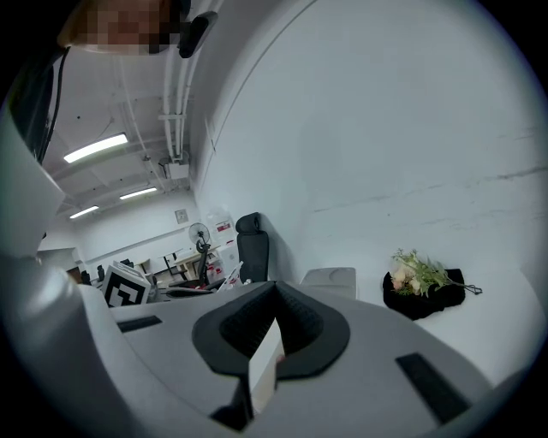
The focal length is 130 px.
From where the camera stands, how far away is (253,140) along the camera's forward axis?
872 millimetres

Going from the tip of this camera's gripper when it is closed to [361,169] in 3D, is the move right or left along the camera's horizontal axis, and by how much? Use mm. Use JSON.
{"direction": "right", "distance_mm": 332}

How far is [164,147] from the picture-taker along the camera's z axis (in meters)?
2.121

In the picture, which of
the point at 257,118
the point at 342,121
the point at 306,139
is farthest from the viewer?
the point at 257,118

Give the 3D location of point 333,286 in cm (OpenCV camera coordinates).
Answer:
(19.7, 23.1, 38.2)

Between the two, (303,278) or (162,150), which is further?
(162,150)

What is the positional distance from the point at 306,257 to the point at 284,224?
24.9cm

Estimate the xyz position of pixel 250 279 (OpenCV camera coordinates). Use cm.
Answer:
(-20.6, 52.6, 102.6)

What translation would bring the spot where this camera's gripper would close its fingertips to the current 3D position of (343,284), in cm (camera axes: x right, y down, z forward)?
(23.6, 17.0, 26.5)

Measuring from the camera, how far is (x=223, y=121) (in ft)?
3.897

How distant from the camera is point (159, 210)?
3.851 m

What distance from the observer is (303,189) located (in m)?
0.656

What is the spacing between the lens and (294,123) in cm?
57.8

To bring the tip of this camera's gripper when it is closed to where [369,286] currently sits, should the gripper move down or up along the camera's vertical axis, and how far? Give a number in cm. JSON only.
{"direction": "down", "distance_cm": 21.9}

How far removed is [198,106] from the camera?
164.6 centimetres

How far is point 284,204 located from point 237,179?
0.682 metres

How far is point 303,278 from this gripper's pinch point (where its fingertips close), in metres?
0.445

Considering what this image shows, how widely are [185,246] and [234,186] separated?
14.072 ft

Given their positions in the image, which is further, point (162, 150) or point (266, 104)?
point (162, 150)

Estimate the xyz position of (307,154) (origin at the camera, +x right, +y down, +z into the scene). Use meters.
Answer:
(0.159, -0.304, 0.575)

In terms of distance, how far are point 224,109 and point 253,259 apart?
1583mm

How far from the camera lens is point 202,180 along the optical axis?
2526 mm

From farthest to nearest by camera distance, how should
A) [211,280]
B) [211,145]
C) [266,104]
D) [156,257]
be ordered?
1. [156,257]
2. [211,280]
3. [211,145]
4. [266,104]

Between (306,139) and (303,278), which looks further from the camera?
(306,139)

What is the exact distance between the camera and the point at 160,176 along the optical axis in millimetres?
2894

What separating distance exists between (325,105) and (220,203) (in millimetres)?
1799

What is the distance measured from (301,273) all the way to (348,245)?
42.3cm
